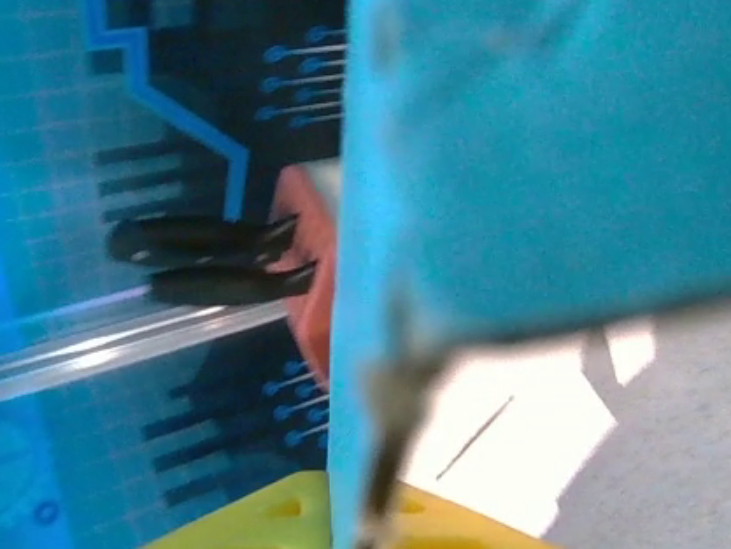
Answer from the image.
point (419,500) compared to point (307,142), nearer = point (419,500)
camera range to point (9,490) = 0.755 meters
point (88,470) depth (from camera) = 0.787 meters
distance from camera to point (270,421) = 0.876 meters
